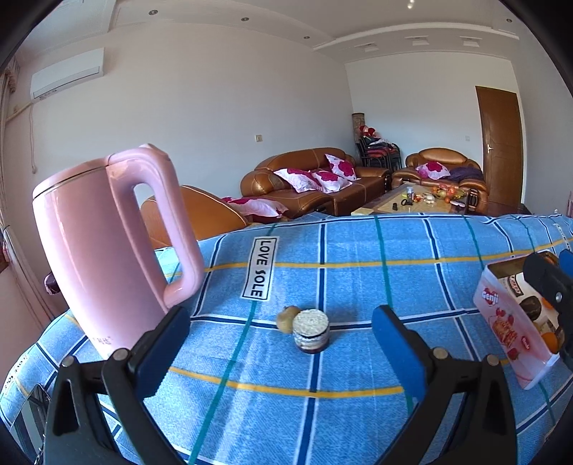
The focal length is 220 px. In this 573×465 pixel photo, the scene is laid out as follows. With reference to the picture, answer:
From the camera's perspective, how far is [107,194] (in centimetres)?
14.8

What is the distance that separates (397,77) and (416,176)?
2.162 metres

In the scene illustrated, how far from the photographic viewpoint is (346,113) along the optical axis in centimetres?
352.0

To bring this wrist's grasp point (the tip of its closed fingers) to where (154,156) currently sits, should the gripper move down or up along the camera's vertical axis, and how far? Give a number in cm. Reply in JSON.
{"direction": "up", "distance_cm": 11.1}

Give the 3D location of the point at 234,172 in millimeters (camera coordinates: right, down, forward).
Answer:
(-511, -808, 2343)

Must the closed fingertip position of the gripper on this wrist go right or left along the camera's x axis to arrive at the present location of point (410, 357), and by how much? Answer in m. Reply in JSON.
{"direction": "right", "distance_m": 0.050}

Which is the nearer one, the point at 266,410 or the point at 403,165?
the point at 266,410

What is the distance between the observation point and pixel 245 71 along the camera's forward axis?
2064mm

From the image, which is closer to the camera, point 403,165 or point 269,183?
point 269,183

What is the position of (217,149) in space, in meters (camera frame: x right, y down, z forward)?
(-0.676, -1.025, 2.132)

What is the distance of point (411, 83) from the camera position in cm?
262.5

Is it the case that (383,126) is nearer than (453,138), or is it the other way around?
(453,138)

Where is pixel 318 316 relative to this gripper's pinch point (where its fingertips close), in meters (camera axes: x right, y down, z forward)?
(0.036, 0.031, 0.061)

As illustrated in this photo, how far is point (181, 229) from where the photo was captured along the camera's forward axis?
18.7 cm

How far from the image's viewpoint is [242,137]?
230.0 cm

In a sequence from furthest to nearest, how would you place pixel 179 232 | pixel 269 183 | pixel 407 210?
pixel 269 183 → pixel 407 210 → pixel 179 232

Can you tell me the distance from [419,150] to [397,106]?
91.9 centimetres

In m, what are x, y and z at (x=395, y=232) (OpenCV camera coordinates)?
(0.157, -0.017, 0.270)

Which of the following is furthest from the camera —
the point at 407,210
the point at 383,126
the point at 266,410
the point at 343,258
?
the point at 383,126

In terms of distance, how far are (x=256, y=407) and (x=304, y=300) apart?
12.9cm

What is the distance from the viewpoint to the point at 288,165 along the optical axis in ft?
8.121

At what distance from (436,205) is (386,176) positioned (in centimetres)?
182.7

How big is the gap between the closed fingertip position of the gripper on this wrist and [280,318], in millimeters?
87

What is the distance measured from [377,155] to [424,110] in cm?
138.5

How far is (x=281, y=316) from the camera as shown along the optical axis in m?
0.209

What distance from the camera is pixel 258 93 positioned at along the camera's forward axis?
2.284 metres

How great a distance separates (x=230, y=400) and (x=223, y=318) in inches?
4.13
